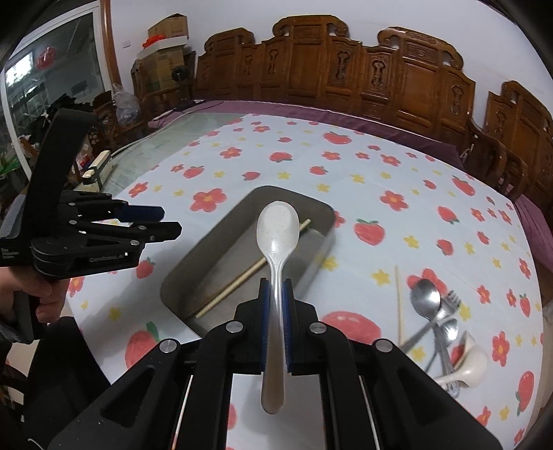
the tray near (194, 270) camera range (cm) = 23.6
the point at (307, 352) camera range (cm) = 7.0
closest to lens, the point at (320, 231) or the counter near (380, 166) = point at (320, 231)
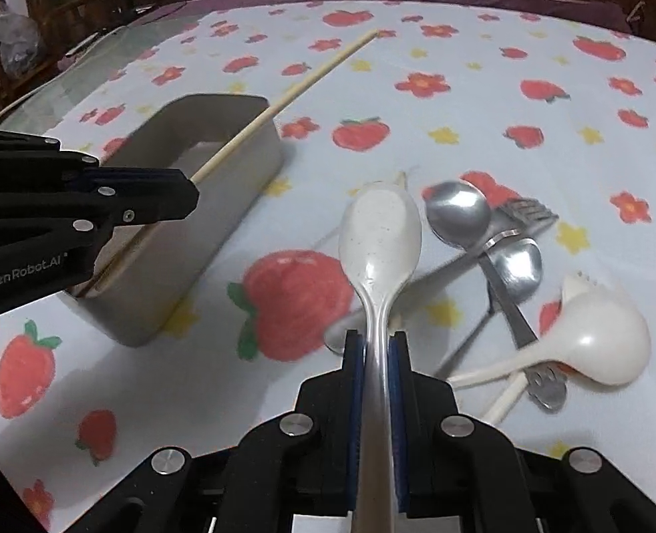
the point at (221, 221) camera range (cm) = 27.9
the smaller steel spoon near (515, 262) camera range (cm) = 21.5
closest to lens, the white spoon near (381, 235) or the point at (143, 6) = white spoon near (381, 235)
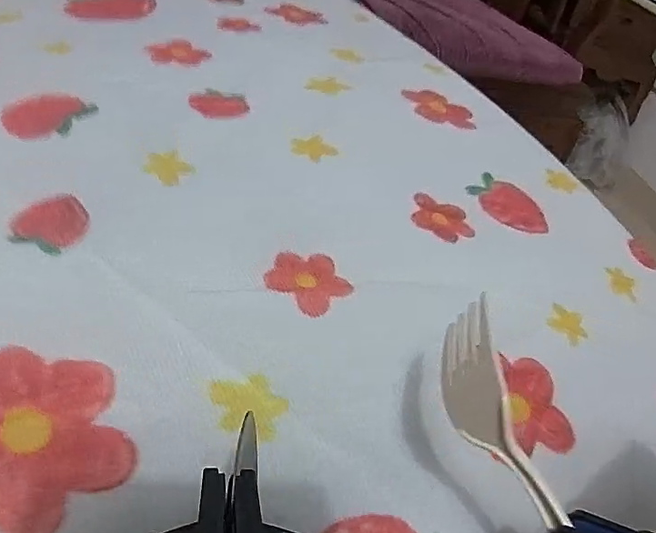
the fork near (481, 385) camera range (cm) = 15.1
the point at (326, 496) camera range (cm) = 16.4
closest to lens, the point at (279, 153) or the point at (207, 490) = point at (207, 490)
